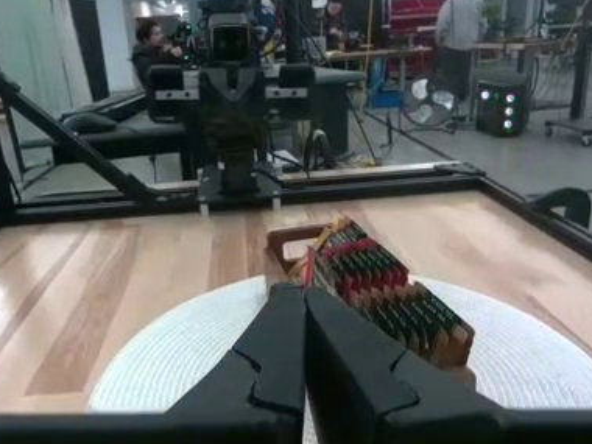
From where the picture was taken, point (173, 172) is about 118.7 centimetres away.
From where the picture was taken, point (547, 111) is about 424.4 centimetres away.
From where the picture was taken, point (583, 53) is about 414.2 centimetres away.
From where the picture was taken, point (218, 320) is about 45.6 centimetres away.
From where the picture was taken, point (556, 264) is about 53.8 centimetres away.
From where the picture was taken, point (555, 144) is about 387.4 centimetres away.
